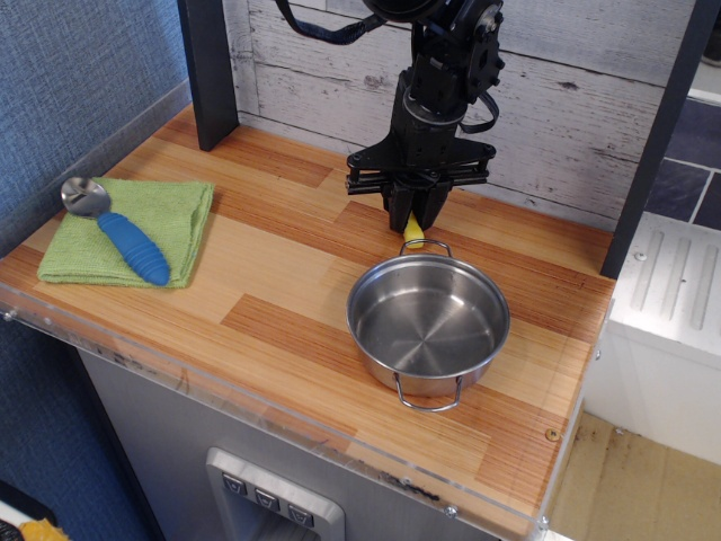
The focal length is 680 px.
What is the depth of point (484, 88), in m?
0.412
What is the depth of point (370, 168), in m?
0.446
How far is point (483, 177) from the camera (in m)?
0.481
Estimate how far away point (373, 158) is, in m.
0.449
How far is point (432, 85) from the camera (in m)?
0.401
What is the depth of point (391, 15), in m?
0.305
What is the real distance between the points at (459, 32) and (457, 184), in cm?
15.0
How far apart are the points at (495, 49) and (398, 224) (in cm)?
14.7
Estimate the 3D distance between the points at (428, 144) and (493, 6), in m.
0.099
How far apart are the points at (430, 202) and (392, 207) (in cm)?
2.8
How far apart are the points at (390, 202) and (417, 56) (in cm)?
10.6
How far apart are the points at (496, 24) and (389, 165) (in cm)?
11.5
